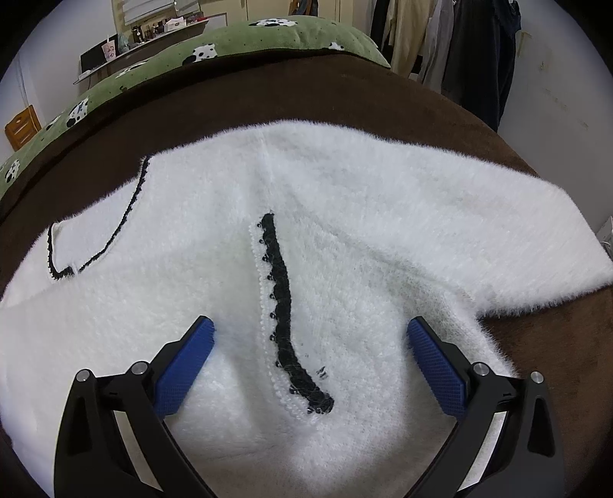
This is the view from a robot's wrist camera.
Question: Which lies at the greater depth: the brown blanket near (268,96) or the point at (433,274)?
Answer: the brown blanket near (268,96)

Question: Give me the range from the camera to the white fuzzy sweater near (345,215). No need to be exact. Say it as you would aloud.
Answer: thirteen centimetres

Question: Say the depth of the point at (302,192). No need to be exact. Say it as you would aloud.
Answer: fifteen centimetres

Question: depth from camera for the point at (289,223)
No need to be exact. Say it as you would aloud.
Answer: thirteen centimetres

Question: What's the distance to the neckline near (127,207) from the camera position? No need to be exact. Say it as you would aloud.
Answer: seventeen centimetres

